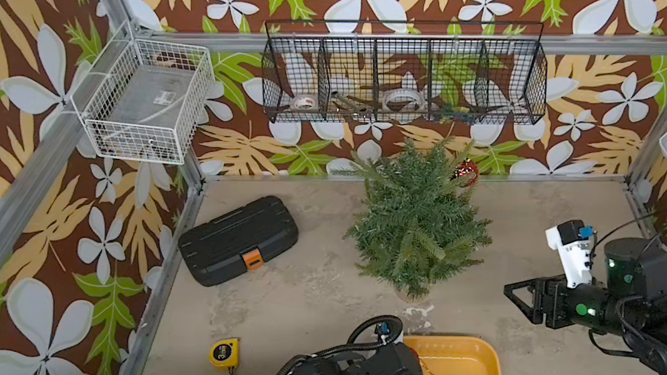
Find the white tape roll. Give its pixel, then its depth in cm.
(404, 99), 100.2 cm
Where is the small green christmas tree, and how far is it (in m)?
(416, 225), 0.773 m
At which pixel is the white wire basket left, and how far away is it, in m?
(141, 101), 0.872 m
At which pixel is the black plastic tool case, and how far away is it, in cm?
(225, 245), 102.4 cm
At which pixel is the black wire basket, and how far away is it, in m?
(323, 70), 0.981 m
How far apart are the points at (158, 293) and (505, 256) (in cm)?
81.4
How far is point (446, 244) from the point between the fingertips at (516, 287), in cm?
15.3
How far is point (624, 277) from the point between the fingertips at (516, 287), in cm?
20.0
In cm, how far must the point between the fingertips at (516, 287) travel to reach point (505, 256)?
36.7
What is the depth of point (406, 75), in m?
1.01
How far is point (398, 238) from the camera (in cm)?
77.0
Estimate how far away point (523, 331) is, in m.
0.96
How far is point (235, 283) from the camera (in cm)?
102.6
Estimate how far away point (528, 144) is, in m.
1.20
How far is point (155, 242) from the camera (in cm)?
107.7
